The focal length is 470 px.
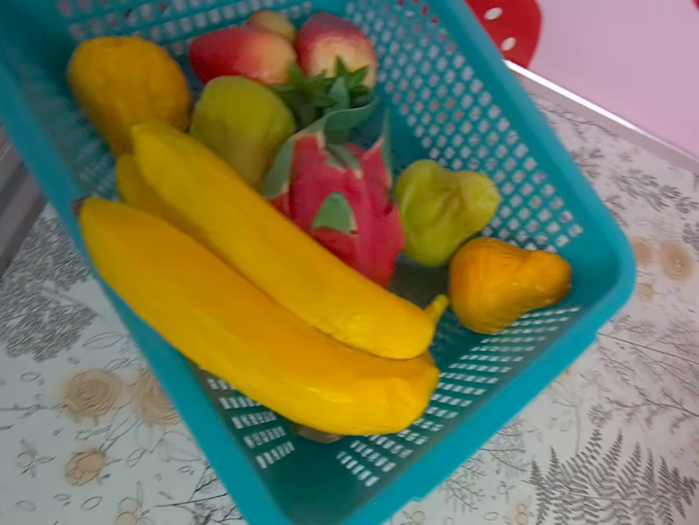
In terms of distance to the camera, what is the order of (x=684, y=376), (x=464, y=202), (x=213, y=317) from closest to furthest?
1. (x=213, y=317)
2. (x=464, y=202)
3. (x=684, y=376)

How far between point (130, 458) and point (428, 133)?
292 millimetres

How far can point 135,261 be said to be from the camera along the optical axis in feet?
0.69

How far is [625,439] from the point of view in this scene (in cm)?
33.4

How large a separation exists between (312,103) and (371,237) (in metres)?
0.12

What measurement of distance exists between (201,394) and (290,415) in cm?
3.9

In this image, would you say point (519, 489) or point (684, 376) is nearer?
point (519, 489)

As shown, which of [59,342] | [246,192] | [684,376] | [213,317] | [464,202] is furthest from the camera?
[684,376]

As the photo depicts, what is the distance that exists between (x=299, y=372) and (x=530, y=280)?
0.17 m

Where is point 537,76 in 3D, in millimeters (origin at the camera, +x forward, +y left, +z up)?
(475, -198, 183)

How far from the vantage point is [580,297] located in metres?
0.28

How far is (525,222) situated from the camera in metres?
0.33

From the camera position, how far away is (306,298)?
0.23 metres

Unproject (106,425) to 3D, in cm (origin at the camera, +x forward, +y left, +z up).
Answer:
(31.0, 14.0, -9.2)

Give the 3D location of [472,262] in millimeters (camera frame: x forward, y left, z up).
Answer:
(305, -83, 0)

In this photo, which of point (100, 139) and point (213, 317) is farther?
point (100, 139)

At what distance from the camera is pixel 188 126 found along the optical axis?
0.35 metres

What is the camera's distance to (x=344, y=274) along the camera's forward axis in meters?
0.23

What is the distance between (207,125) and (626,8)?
362 mm

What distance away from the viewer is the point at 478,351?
1.041 feet

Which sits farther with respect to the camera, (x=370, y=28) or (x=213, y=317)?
(x=370, y=28)

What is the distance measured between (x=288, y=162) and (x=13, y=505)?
232 millimetres

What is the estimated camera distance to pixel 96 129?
1.101ft
